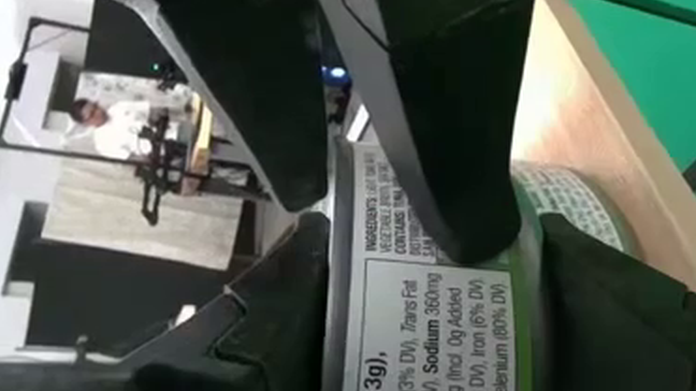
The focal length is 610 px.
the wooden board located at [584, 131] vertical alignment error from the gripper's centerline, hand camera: up by 1 mm
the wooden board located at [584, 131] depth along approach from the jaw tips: 60 mm
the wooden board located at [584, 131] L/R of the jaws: right
